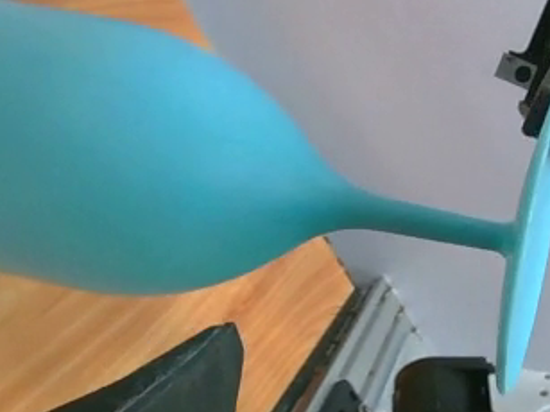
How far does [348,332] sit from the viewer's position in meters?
0.681

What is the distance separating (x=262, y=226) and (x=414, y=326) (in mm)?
675

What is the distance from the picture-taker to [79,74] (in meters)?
0.165

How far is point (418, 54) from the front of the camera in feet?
2.329

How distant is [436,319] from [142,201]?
68.6 cm

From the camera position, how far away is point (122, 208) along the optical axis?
0.538 feet

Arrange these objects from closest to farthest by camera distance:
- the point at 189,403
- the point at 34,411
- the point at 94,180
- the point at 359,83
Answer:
the point at 189,403 → the point at 94,180 → the point at 34,411 → the point at 359,83

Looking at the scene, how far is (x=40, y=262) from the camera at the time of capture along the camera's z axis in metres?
0.180

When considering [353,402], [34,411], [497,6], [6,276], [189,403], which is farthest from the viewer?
[497,6]

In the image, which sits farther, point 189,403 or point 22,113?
point 22,113

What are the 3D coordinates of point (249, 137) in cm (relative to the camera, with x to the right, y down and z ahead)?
(-0.5, -1.6, 17.0)

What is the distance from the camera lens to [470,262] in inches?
30.05

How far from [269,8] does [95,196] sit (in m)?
0.624

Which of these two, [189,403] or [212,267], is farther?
[212,267]

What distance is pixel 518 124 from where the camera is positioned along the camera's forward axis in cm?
69.3

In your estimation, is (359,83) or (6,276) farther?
(359,83)

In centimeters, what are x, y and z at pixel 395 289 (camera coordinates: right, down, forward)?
(14.0, 9.7, 80.4)

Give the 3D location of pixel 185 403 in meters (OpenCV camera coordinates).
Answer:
(-0.014, 0.032, 0.114)

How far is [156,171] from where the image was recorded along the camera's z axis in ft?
0.532

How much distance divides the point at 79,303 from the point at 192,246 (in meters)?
0.278

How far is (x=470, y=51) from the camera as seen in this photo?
27.12 inches

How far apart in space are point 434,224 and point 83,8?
1.538 feet

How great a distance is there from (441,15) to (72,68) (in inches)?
23.07
